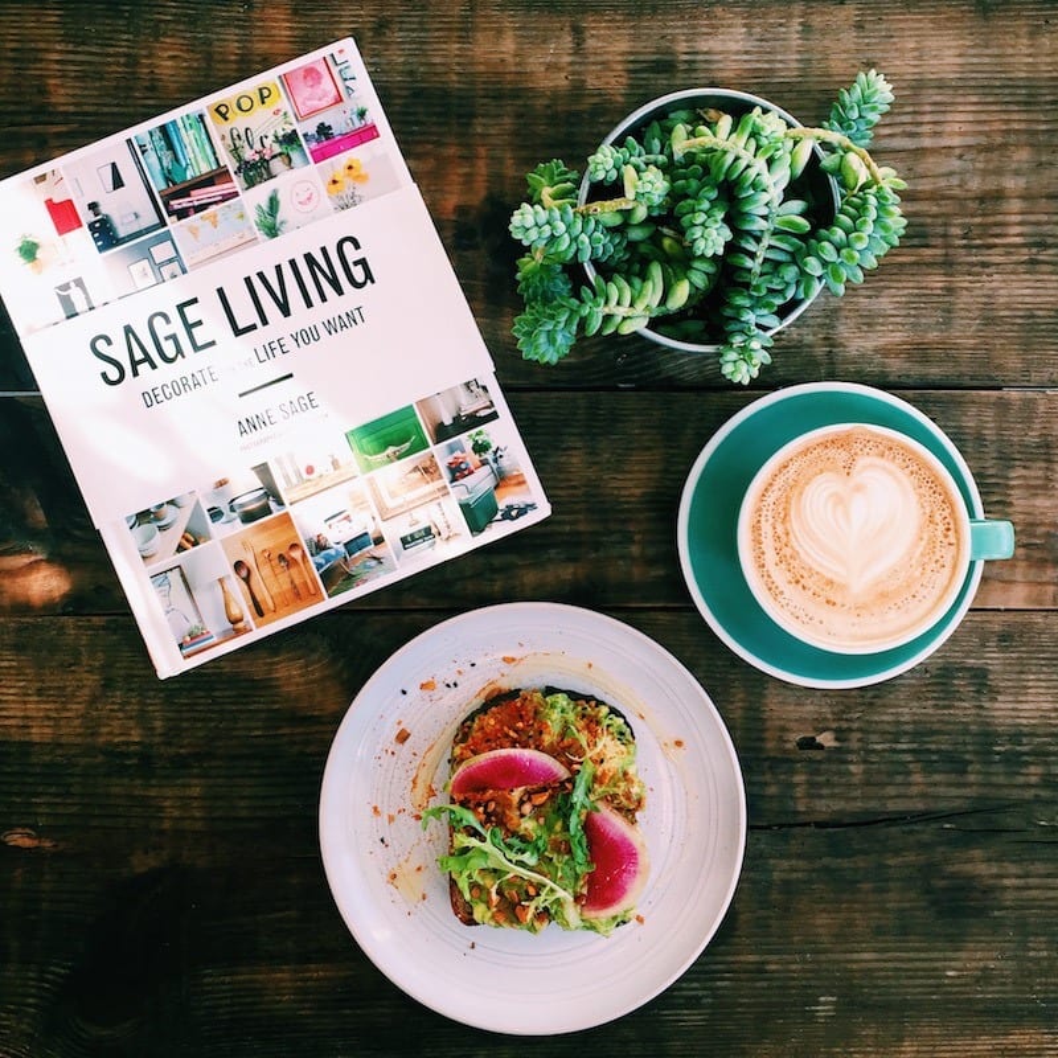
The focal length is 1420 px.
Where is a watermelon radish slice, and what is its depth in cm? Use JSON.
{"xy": [507, 771], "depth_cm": 71.6}
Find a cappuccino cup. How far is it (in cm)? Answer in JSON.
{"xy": [858, 538], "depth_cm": 68.6}
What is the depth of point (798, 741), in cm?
76.1
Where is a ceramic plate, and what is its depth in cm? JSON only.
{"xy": [415, 774], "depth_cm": 73.8}
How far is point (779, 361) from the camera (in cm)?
74.7
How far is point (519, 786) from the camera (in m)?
0.716
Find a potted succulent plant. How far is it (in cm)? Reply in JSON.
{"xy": [706, 224], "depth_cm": 63.8}
